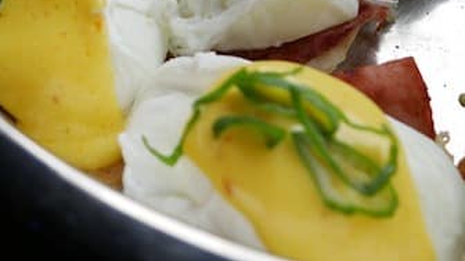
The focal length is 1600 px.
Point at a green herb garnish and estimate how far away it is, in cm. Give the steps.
Location: (309, 140)
Edges: (209, 93), (395, 192)
Span in pixels = sqrt((395 - 209)^2 + (192 - 93)^2) = 211 px
True span: about 4.7 cm
Depth = focal length * true span / span in pixels = 1600 * 4.7 / 211 = 35.6 cm
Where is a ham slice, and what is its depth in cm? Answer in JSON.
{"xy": [346, 28], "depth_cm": 44.0}
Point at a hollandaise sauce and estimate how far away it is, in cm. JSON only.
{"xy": [44, 49], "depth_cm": 39.5}
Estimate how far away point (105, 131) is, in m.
0.396
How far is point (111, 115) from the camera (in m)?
0.398
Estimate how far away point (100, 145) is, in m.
0.396
